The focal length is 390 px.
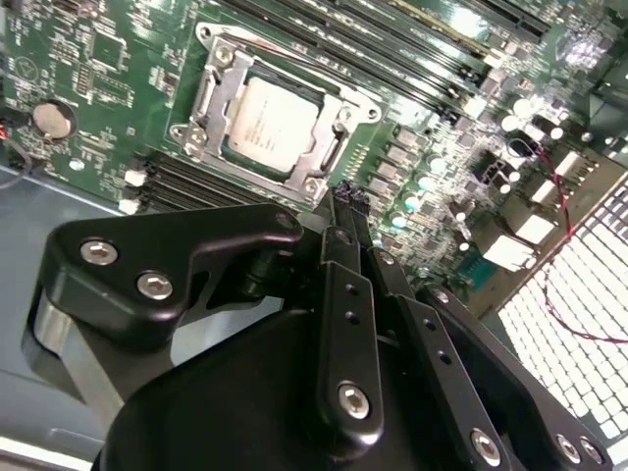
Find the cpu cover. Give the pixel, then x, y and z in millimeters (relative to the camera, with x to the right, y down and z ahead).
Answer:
(210,96), at (-54, -72, 202)

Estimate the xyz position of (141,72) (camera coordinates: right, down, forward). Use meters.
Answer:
(-0.091, -0.086, 0.204)

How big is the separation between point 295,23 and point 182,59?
0.204ft

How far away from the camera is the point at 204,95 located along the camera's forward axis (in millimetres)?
202

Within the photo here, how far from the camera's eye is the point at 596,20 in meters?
0.181

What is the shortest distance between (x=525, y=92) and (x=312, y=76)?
4.34 inches

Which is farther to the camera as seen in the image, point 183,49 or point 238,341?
point 183,49

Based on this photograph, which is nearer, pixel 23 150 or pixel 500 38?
pixel 500 38

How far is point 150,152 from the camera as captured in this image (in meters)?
0.226

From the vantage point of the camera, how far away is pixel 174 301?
0.070 m

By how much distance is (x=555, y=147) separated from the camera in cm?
20.8

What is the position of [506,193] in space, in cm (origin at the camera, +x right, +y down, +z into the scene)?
(11.4, -2.3, 22.7)

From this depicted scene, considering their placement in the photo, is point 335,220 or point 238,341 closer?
point 238,341

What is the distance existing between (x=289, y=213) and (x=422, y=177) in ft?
0.411

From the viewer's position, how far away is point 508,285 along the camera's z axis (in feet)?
0.745

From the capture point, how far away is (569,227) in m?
0.199

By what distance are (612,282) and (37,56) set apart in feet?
0.992

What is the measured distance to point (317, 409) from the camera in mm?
61
